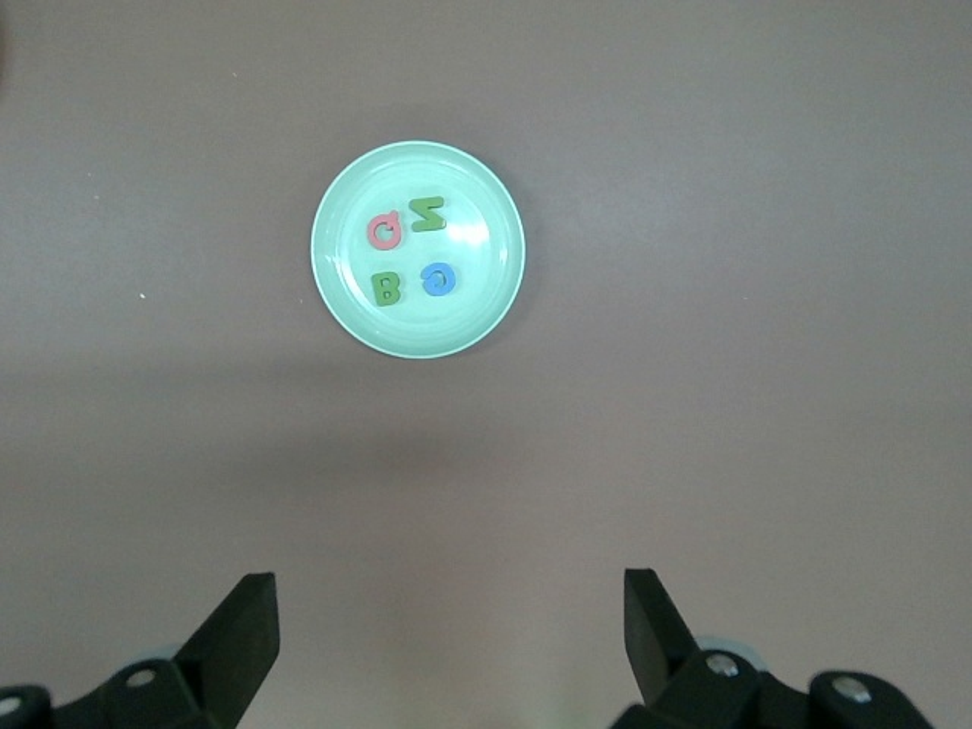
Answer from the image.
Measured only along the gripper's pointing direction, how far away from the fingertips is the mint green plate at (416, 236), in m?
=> Approx. 0.416 meters
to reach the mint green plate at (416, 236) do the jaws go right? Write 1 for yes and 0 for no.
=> 0
